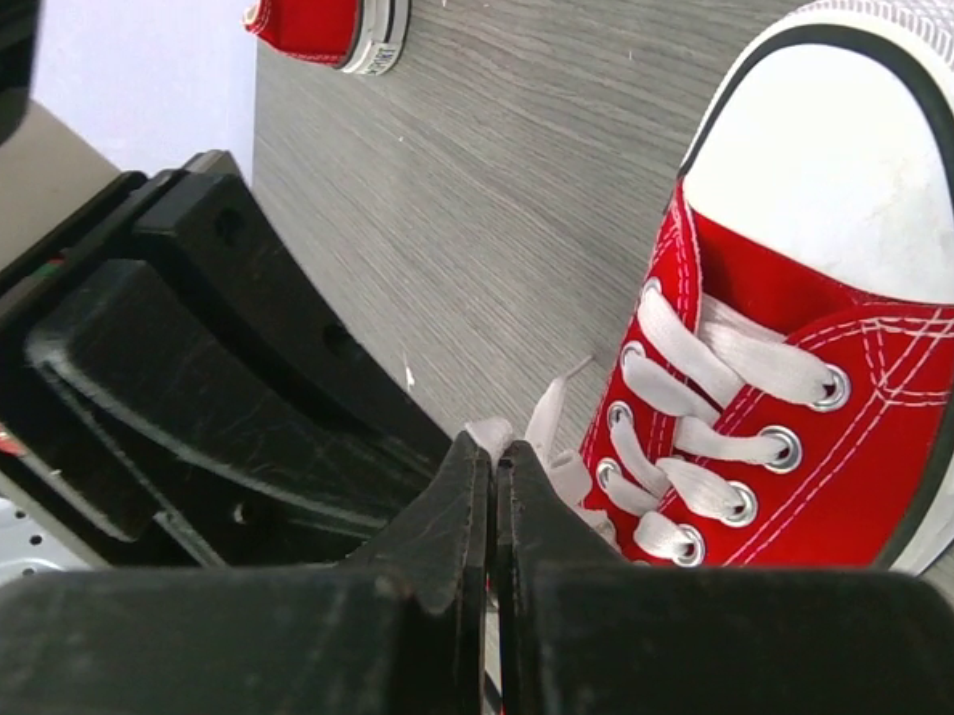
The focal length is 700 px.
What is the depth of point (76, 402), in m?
0.119
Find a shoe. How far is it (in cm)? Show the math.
Position in the image: (333, 21)
Edges: (246, 28), (405, 28)
Apparent size = 405 - 246 = 159 px
Real size: about 7.4 cm
Distance = focal length * real size / apparent size = 700 * 7.4 / 159 = 32.6 cm
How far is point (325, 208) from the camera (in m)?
0.464
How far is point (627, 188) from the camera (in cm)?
23.3
